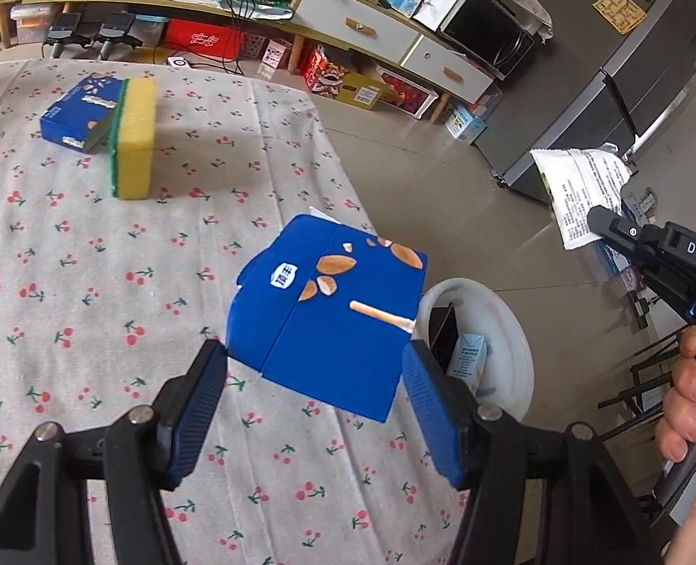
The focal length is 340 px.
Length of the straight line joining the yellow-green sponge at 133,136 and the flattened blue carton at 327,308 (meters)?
0.168 m
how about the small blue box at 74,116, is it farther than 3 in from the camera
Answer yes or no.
Yes
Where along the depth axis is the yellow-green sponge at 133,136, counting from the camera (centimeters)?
17.1 cm
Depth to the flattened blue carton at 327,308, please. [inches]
5.1 in
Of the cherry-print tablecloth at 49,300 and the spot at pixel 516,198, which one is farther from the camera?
The spot at pixel 516,198
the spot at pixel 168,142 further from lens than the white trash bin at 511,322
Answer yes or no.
No
